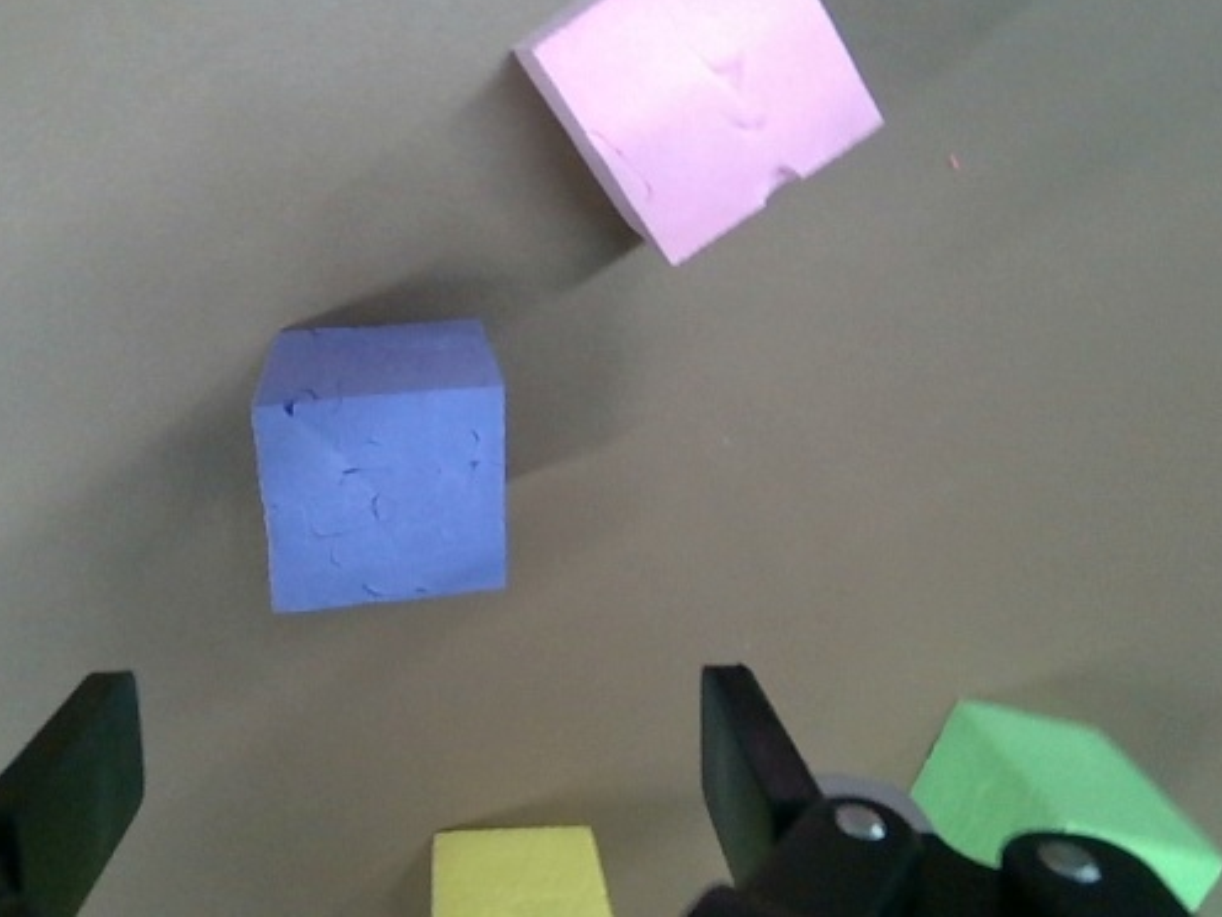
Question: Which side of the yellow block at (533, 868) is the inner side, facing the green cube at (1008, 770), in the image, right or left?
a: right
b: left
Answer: a

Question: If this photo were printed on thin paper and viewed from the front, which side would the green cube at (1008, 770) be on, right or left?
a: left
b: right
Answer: b

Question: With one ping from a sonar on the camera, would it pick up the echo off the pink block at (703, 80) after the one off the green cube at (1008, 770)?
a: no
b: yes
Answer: a

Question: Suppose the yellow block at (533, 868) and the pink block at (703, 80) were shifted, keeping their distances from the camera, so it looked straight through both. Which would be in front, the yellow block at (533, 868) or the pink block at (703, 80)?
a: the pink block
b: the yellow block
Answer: a

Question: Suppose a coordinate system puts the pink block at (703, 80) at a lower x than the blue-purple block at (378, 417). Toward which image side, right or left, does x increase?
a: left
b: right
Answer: a

